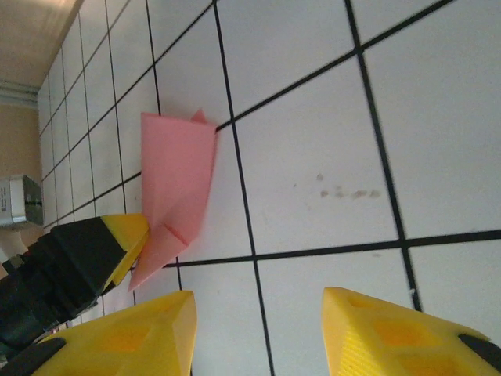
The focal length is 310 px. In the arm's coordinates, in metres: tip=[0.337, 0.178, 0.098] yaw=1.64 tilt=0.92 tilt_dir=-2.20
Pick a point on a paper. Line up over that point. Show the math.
Paper: at (179, 173)
Going straight down, the gripper lands at: (379, 267)
Gap right in the picture ≈ -0.174 m
Gap up in the picture ≈ 0.065 m
Picture right, in the arm's axes = (cos(yaw), sin(yaw)) = (cos(1.64), sin(1.64)) = (-0.069, 0.998)
Picture up, in the arm's axes = (-sin(yaw), cos(yaw)) = (-0.998, -0.069)
Move = gap right * picture right + gap up * picture up = -0.174 * (-0.069, 0.998) + 0.065 * (-0.998, -0.069) = (-0.053, -0.178) m
Goal = tip + move = (0.337, 0.178) + (-0.053, -0.178) = (0.284, 0.000) m
Distance to move = sqrt((-0.053)^2 + (-0.178)^2) = 0.186 m
Lined up already (within 0.02 m)? 0.186 >= 0.02, so no
